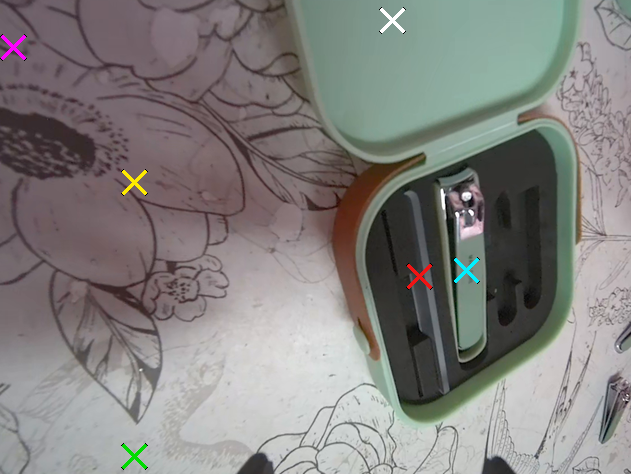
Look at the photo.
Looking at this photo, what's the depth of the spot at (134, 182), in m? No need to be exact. 0.12
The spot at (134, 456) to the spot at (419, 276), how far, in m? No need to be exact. 0.11
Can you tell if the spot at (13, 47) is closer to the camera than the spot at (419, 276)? yes
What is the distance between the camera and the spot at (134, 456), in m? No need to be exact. 0.14
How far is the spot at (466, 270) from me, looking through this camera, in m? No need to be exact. 0.14
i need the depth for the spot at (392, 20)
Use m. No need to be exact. 0.11
